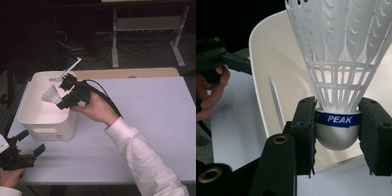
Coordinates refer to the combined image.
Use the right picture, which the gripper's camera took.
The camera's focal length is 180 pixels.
Q1. What is the depth value of point <346, 39>?
A1. 0.059 meters

Q2. Work out how far point <349, 96> is from the camera's viewpoint.
A2. 0.070 meters

Q3. Of point <364, 174> and point <319, 38>, which has the smaller depth?
A3. Point <319, 38>

Q4. What's the 3D distance point <344, 153> to point <364, 174>?
A4. 0.041 meters

Q5. In this picture, how far from the camera is point <236, 57>?
A5. 0.227 meters

Q6. Distance of point <344, 153> from the lens?
A6. 0.261 meters

